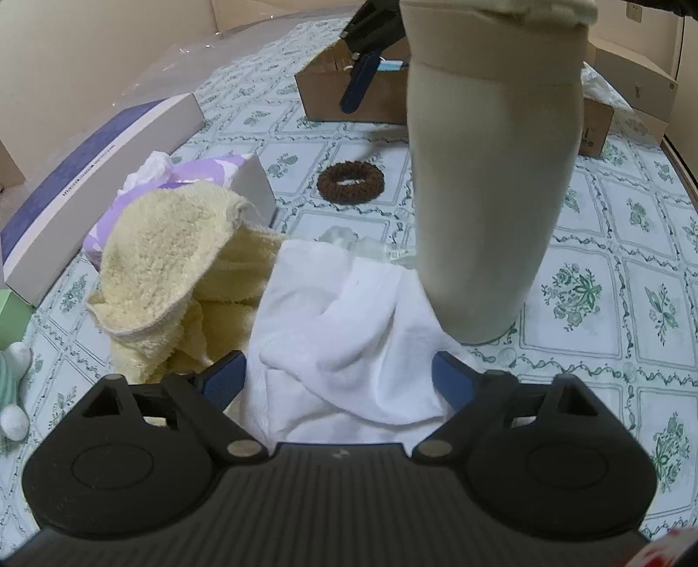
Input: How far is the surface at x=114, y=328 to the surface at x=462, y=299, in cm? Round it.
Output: 17 cm
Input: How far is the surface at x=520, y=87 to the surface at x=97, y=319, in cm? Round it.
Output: 20 cm
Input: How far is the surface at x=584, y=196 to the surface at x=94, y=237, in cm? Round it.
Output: 39 cm
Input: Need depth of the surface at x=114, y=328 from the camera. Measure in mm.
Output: 128 mm
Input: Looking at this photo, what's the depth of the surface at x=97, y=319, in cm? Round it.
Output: 14 cm
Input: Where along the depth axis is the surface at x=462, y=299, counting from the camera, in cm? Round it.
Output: 14 cm
